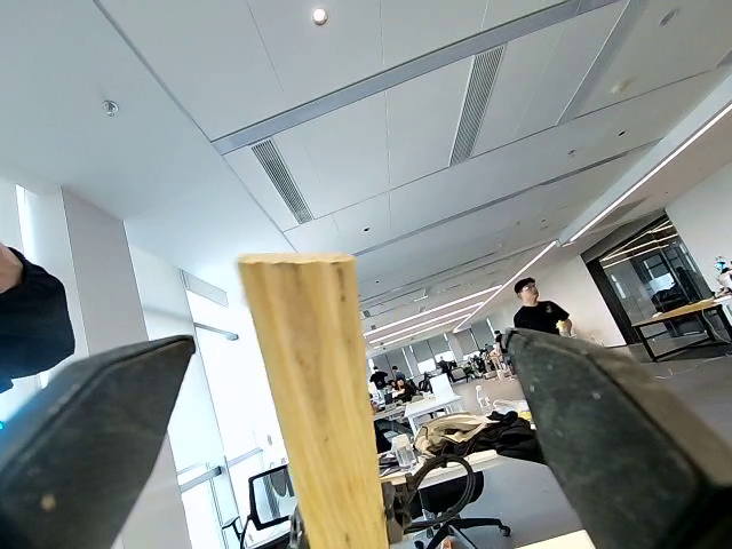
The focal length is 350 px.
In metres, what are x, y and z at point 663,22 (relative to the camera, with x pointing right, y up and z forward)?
(1.704, 1.586, 1.895)

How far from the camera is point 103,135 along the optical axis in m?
1.646

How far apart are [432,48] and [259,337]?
6.915 feet

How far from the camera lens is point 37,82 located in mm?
1342

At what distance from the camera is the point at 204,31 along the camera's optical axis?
1366 mm

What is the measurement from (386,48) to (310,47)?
0.365 m

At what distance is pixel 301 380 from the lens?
77 mm

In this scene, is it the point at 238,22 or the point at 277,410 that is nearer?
the point at 277,410

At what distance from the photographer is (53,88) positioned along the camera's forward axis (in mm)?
1382

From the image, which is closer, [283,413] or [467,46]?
[283,413]

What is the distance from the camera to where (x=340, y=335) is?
0.076 meters

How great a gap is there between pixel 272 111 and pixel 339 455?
2054 millimetres

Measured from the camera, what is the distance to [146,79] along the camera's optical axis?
1478mm

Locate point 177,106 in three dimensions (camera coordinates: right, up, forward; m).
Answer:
(-0.845, 0.927, 1.624)

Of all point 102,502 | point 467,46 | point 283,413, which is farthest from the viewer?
point 467,46

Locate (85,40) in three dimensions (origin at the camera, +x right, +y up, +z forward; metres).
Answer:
(-1.017, 0.987, 1.269)

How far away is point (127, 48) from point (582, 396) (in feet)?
6.203

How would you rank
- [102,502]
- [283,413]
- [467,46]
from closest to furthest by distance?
1. [102,502]
2. [283,413]
3. [467,46]

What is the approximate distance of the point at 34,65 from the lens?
128.4 cm

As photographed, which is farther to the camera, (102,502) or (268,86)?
(268,86)

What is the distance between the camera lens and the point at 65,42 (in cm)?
125.4

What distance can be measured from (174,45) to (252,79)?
0.330 meters

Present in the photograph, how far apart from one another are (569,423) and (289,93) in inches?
79.32
